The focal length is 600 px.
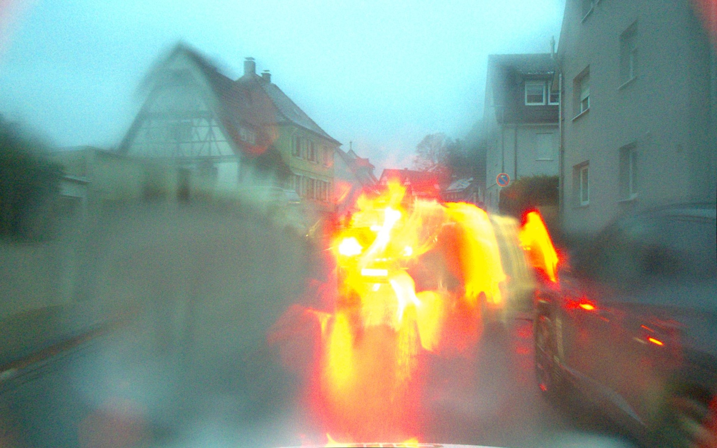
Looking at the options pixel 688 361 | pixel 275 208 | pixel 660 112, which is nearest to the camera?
pixel 688 361

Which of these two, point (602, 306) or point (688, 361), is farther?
point (602, 306)

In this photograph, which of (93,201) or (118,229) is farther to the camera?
(118,229)

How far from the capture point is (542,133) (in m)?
32.2

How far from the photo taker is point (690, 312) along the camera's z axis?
123 inches

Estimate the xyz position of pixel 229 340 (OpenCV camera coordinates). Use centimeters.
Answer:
(-173, 147, 772)

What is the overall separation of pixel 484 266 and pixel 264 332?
6.24m

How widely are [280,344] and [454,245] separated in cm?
654

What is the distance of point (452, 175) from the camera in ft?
90.1

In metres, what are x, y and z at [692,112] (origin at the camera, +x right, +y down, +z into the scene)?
(6.21, -1.94, 11.40)

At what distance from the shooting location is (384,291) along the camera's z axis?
11.7m

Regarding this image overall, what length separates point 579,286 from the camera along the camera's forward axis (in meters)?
5.04

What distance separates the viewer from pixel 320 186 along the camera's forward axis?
1898 inches

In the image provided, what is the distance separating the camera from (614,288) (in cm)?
426

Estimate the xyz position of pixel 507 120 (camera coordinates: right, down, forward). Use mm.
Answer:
(7595, -5073, 32042)

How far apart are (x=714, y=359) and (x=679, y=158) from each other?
10379 millimetres

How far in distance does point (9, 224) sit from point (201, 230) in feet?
68.7

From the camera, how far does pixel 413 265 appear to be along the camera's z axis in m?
11.8

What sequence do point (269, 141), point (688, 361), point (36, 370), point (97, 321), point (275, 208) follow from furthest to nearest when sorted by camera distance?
point (269, 141) > point (275, 208) > point (97, 321) > point (36, 370) > point (688, 361)

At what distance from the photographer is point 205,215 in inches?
1162

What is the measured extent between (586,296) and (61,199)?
330 inches

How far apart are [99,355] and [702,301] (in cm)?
595

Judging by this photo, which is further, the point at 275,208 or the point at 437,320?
the point at 275,208
